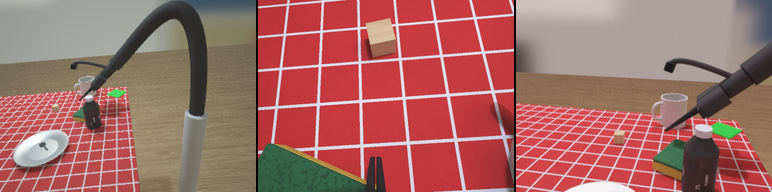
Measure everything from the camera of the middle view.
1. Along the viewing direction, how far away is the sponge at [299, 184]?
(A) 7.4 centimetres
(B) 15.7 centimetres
B
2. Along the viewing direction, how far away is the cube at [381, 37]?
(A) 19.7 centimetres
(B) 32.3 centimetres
A
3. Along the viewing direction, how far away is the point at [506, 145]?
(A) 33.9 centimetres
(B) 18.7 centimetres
B
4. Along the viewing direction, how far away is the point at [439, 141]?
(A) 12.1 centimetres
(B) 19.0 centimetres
B
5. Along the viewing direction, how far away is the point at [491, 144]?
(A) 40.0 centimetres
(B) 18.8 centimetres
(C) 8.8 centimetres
B
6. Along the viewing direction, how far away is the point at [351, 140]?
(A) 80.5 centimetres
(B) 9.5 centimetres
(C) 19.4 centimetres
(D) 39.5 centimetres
C
